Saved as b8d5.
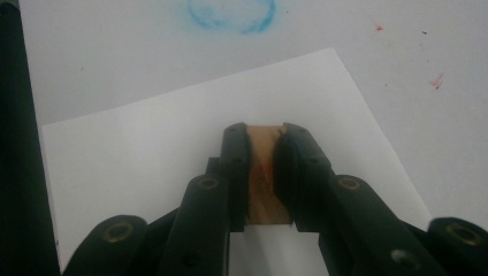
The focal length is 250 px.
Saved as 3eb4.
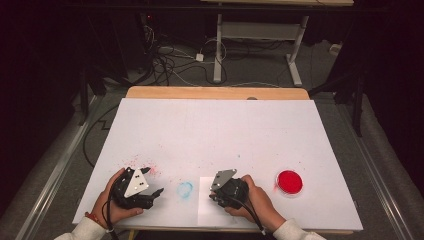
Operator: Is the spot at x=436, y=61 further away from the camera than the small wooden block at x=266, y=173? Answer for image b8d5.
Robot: yes
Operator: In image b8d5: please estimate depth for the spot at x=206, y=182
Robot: 0.073 m
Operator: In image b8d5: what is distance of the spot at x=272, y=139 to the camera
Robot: 0.093 m
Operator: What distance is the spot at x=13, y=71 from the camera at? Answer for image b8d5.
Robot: 0.121 m
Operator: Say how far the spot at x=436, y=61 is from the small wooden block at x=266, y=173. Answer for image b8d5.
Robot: 0.123 m
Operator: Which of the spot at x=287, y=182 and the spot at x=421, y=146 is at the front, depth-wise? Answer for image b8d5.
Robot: the spot at x=287, y=182
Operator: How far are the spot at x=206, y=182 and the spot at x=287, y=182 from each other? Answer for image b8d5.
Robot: 0.028 m
